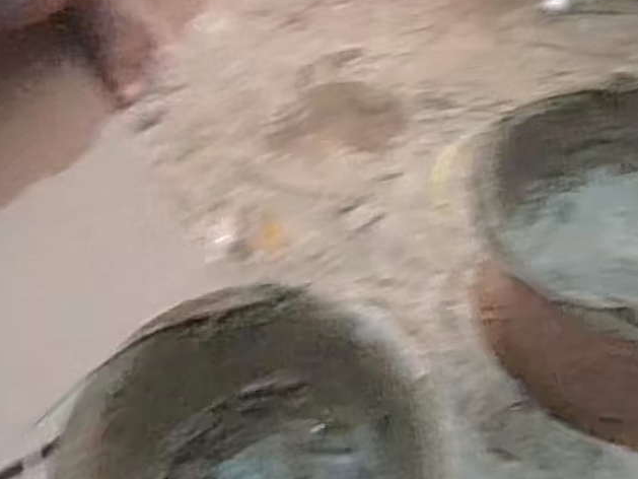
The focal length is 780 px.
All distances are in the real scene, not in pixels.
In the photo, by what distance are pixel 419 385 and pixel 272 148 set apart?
0.433m

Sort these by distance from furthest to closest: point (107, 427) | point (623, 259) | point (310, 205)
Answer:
point (310, 205) → point (623, 259) → point (107, 427)

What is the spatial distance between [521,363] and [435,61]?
0.437 metres

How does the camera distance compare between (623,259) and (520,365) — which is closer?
(623,259)

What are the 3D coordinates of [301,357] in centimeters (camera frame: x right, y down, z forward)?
(-1.3, 9.8, 66.0)

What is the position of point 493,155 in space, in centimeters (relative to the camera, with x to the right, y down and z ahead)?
(14.4, -6.9, 62.9)

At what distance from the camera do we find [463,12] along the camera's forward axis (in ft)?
3.345

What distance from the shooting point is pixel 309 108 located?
937 mm

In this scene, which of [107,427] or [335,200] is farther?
[335,200]

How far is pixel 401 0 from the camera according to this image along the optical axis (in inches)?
40.83

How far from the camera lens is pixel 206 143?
2.967 feet

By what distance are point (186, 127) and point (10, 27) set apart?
225 mm

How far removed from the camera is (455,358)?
718 mm

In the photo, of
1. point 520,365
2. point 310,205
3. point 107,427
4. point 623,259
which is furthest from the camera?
point 310,205

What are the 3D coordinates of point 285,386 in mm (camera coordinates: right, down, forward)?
(-26, 121, 660)

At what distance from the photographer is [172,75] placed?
95.8 cm

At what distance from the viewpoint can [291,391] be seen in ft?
2.169

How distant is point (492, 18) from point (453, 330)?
47.8cm

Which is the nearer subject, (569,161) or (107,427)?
(107,427)

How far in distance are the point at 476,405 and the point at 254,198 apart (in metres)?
0.329

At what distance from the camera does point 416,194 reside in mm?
841

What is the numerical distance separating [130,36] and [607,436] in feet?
2.264

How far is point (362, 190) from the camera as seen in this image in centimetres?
85.2
